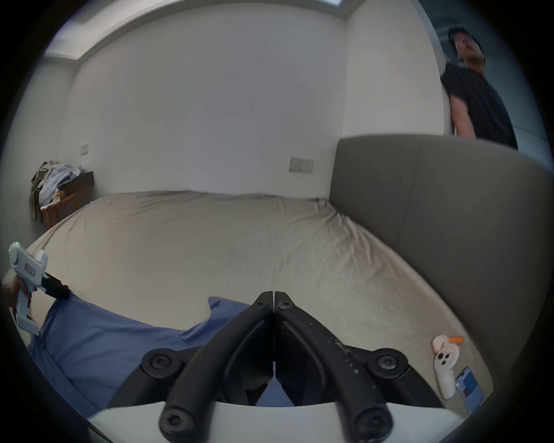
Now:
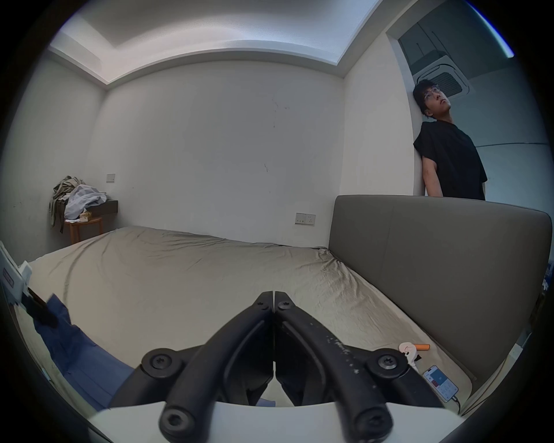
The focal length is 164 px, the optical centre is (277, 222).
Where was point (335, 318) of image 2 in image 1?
[348, 298]
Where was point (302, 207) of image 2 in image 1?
[297, 150]
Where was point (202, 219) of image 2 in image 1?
[179, 173]
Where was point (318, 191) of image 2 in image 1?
[316, 132]
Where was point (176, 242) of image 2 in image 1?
[149, 202]
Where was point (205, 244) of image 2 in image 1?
[181, 201]
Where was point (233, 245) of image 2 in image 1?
[214, 199]
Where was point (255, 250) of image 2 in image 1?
[241, 203]
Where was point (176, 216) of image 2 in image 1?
[151, 174]
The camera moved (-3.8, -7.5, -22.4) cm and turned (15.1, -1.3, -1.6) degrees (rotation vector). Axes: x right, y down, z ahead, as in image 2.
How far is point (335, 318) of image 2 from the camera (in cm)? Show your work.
In image 1: (348, 298)
Lens distortion: too large to triangulate
Estimated depth: about 52.0 cm
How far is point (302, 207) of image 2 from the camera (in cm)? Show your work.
In image 1: (297, 150)
Lens distortion: small
Without the rotation = (297, 150) rotated by (-15.1, 1.3, 1.6) degrees = (300, 198)
Disparity in y = 198 - 207 = -9 px, too small to triangulate
Estimated depth: about 140.5 cm
